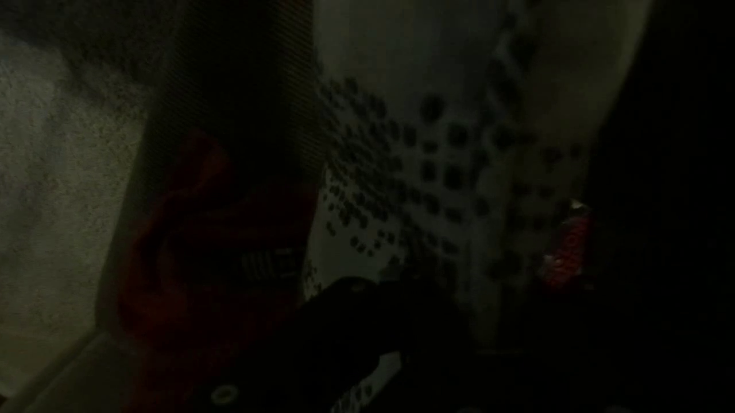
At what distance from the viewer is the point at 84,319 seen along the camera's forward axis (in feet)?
3.546

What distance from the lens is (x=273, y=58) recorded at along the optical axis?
1.304ft

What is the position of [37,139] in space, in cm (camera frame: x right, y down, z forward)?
(-72.9, -15.2, 92.5)

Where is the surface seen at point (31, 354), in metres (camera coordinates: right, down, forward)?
(-0.912, 0.395, 1.137)

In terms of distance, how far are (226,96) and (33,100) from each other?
2.492 feet

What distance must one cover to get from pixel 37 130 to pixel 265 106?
2.642 feet

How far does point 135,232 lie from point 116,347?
0.212 meters

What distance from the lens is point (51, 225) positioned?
3.263 ft

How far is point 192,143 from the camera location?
0.424 meters

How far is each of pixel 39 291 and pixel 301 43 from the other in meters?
1.084

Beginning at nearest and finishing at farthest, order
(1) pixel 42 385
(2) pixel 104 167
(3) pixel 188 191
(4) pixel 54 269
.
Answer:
(3) pixel 188 191 < (1) pixel 42 385 < (2) pixel 104 167 < (4) pixel 54 269

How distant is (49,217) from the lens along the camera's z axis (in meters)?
0.988

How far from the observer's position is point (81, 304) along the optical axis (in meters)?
1.064

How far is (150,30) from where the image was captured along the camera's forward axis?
32.17 inches

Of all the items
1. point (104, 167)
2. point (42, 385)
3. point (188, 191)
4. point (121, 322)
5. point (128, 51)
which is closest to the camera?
point (188, 191)

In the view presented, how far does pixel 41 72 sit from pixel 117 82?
0.168 metres

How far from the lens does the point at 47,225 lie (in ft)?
3.268

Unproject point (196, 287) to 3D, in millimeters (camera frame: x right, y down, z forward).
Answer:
(-184, 84, 449)

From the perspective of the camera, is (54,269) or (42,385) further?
(54,269)

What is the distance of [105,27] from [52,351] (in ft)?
2.835

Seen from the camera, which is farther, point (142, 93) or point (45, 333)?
point (45, 333)

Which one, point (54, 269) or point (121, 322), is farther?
point (54, 269)

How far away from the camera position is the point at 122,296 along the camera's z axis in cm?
45.7
